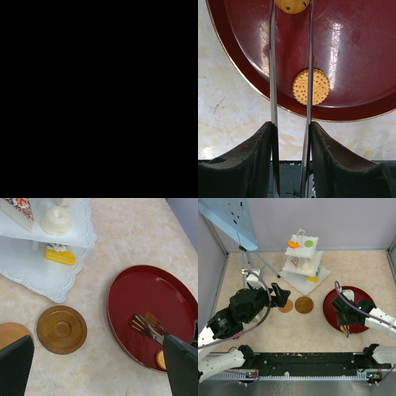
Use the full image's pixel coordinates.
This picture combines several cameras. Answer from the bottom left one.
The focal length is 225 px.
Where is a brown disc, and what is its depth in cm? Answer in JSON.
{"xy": [61, 329], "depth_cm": 48.7}
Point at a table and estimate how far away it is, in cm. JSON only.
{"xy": [108, 394], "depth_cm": 47.3}
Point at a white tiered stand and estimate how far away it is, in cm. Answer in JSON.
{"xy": [25, 270], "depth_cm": 51.1}
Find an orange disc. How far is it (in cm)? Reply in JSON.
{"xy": [7, 337], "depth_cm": 43.7}
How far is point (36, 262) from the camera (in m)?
0.532
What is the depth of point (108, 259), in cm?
62.6
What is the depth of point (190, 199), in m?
0.848
